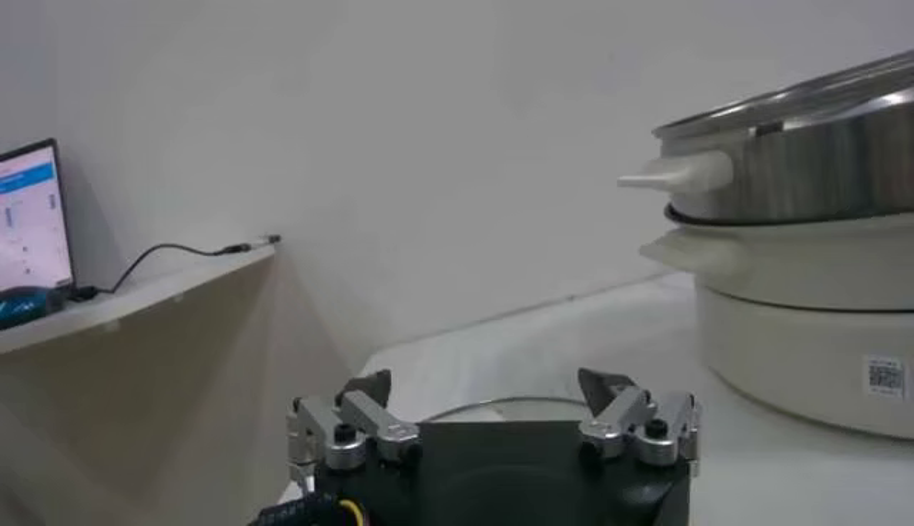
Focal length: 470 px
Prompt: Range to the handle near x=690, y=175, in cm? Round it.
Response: Depth: 31 centimetres.

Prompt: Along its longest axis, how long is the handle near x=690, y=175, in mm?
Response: Best guess, 82 millimetres.

